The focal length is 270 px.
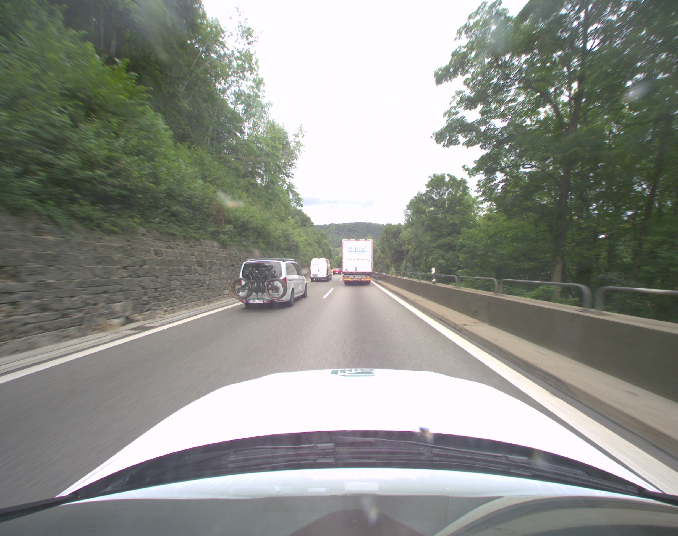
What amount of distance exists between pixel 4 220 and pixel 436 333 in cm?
898

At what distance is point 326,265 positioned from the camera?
92.8 ft

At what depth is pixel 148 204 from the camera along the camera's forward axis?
9.62 m

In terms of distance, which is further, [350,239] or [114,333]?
[350,239]

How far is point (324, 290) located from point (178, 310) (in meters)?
9.54

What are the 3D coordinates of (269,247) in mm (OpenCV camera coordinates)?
(-5775, -1692, 22726)

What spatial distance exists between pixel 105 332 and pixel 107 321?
32 cm

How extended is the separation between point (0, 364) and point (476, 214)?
38.9 meters

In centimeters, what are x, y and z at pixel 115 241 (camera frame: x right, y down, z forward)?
(-623, -73, 777)

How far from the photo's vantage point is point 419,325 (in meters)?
6.98

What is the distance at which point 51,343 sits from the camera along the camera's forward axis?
218 inches

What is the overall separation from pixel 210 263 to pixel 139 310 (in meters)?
4.85

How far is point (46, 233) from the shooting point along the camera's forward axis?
6075mm

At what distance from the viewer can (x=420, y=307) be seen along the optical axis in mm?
9954

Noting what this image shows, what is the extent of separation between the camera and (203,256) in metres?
12.1

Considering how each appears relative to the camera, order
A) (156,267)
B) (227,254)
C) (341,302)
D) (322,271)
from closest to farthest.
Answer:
(156,267), (341,302), (227,254), (322,271)

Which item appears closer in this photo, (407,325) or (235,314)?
(407,325)

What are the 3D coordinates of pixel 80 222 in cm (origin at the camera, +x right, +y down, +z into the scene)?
(-633, -111, 684)

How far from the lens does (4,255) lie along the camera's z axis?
17.1 ft

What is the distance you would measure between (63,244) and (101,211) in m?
1.48

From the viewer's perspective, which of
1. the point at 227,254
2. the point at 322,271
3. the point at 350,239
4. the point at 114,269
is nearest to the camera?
the point at 114,269

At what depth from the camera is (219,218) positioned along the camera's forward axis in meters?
14.8

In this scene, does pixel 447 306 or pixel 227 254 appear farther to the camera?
pixel 227 254
